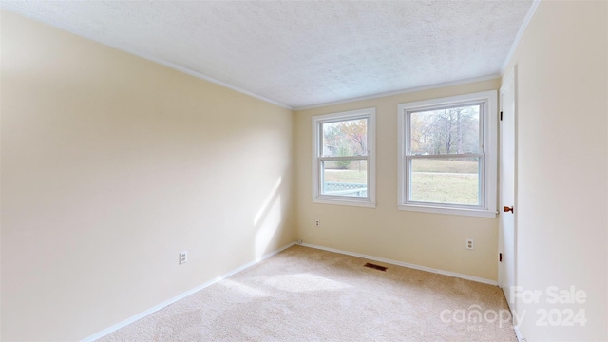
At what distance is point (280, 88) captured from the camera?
3.18 m

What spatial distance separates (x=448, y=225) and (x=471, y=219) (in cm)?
25

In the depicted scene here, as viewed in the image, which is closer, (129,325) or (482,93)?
(129,325)

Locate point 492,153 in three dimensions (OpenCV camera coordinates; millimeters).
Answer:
(2100, -196, 2725)

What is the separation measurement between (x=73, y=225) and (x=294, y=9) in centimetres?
221

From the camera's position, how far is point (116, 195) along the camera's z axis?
2039mm

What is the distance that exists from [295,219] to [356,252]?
3.85 ft

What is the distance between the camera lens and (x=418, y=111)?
3.25 metres

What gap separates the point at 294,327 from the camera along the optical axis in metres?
2.05

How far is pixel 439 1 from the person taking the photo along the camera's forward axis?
1530mm

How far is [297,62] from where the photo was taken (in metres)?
2.39

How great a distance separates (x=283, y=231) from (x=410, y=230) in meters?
1.93

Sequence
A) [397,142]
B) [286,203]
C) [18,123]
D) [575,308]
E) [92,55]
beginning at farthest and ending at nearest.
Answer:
[286,203] > [397,142] > [92,55] > [18,123] > [575,308]

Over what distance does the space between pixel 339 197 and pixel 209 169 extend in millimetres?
2022

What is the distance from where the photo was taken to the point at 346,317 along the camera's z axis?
2178 mm

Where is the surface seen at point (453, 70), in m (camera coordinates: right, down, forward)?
(1.60, -1.07, 2.61)

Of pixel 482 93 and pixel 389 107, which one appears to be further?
pixel 389 107

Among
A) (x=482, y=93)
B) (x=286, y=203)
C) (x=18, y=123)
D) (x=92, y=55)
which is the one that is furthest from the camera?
(x=286, y=203)

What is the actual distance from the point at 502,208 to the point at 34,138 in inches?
160

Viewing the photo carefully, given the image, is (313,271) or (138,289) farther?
(313,271)

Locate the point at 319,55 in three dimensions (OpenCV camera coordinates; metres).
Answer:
(0.14, -1.06, 2.24)

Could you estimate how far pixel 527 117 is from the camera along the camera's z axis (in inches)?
67.6

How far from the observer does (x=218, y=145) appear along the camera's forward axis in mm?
2910
